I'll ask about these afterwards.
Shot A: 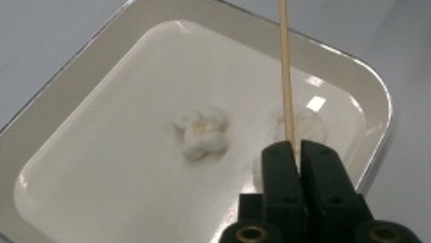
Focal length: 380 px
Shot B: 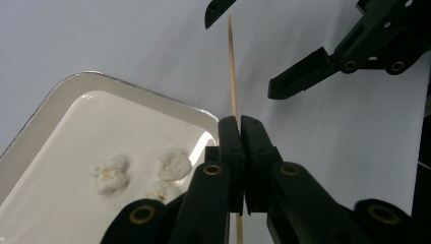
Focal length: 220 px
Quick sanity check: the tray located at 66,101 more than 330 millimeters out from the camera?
no
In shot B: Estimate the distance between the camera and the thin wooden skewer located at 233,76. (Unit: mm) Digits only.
188
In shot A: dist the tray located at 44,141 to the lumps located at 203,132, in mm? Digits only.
81
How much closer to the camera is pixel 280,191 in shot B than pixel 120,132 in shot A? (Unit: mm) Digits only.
133
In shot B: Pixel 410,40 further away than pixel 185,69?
no
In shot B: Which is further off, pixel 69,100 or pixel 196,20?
pixel 196,20
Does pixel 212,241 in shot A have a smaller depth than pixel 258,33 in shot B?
yes
